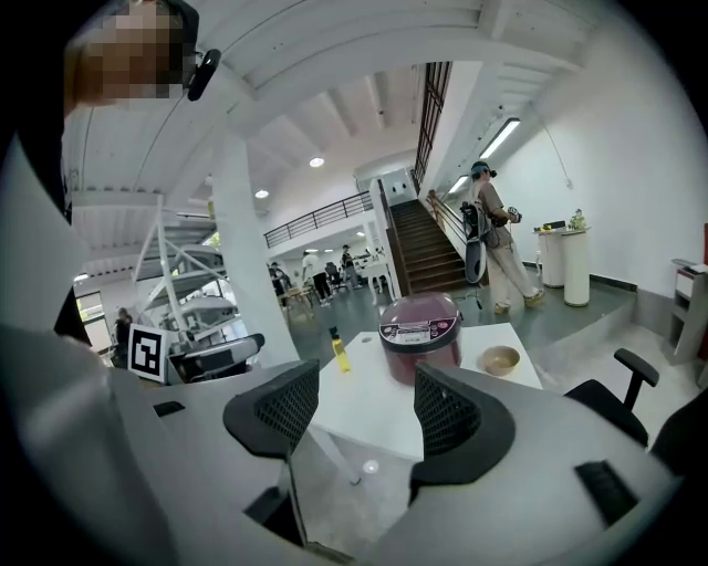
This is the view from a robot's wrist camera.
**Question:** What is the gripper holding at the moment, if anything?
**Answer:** Nothing; its jaws are open.

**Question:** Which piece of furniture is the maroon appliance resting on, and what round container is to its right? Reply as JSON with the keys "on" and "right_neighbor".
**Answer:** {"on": "white table", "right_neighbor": "bowl"}

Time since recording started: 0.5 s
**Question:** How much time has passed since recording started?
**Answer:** 0.5 s

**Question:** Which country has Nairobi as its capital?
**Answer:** Kenya

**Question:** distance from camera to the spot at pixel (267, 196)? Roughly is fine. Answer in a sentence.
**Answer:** It's 7.1 m away.

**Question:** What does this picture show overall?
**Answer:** A fisheye view past a gripper's two dark jaws shows a white table with kitchen items in a large, bright indoor space with a staircase and several people.

